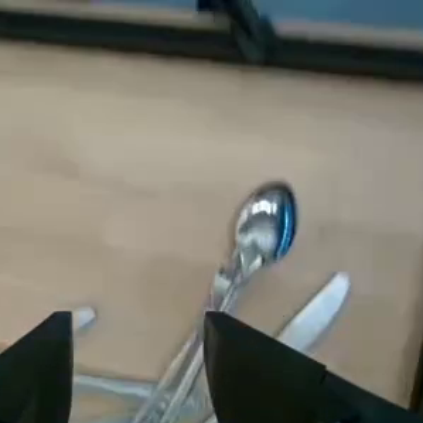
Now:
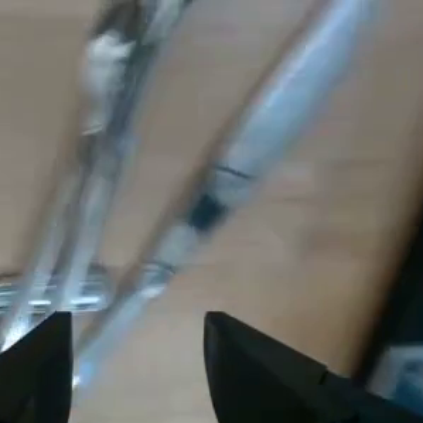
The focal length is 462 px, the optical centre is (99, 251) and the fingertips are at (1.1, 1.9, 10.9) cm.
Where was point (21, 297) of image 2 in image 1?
[153, 393]
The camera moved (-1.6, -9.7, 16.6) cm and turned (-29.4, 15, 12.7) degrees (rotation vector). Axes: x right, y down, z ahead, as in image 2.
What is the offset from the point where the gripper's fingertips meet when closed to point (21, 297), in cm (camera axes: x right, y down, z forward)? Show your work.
Same point in image 1: (153, 393)
Lens distortion: small
Without the rotation = (153, 393) rotated by (29.4, -15, -12.7) degrees = (33, 149)
Shift in y = 149 - 297 = -148 px
Pixels from centre = 149 - 251 = -102 px
Depth = (focal length * move down - pixels from centre * move ahead) / shift = (462 * (-9.7) - (-102) * 16.6) / (-148) = (-4481.4 - (-1693.2)) / (-148) = -2788.2 / (-148) = 18.8 cm
Right of the camera = (x - centre x) * depth / focal length = (21 - 99) * 18.8 / 462 = -3.2 cm
Down from the camera = (y - centre y) * depth / focal length = (297 - 251) * 18.8 / 462 = 1.9 cm
From the fingertips = (right, down, depth) - fingertips = (-3.2, 1.9, 18.8) - (1.1, 1.9, 10.9) = (-4.3, 0.0, 7.9) cm
Between the fingers? no
